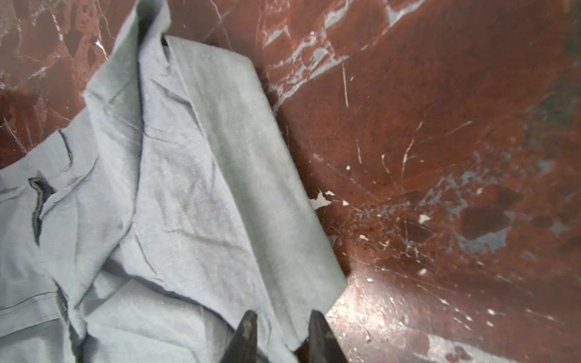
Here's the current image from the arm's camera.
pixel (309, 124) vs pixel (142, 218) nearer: pixel (309, 124)
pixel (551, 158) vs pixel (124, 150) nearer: pixel (551, 158)
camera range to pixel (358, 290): 12.8 cm
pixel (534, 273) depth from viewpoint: 10.0 cm
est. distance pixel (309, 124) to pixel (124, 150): 12.1 cm
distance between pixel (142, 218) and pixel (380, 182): 15.5 cm
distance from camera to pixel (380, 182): 12.0 cm
